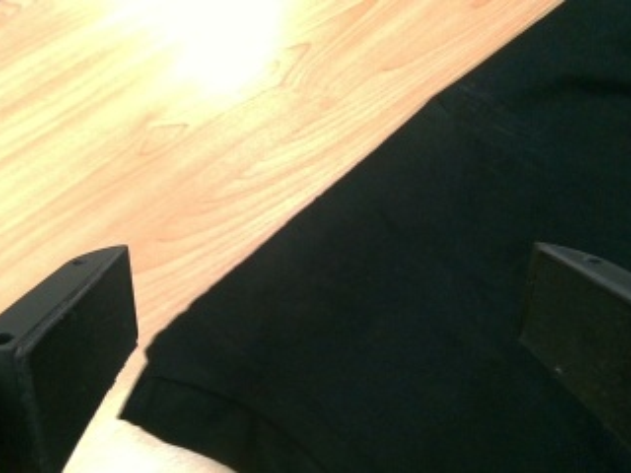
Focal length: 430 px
As for point x=186, y=225 and point x=397, y=105, the farther away is point x=397, y=105.
Relative to the camera, point x=38, y=69 sits at a depth of 25.7 centimetres.
From the camera's viewpoint, the closer of point x=570, y=75 and point x=4, y=233 is point x=4, y=233.
Point x=186, y=225 lies at a distance from point x=474, y=209 of about 14.5 centimetres.
The direct distance between point x=570, y=75 and point x=306, y=109 works out to 16.0 centimetres.
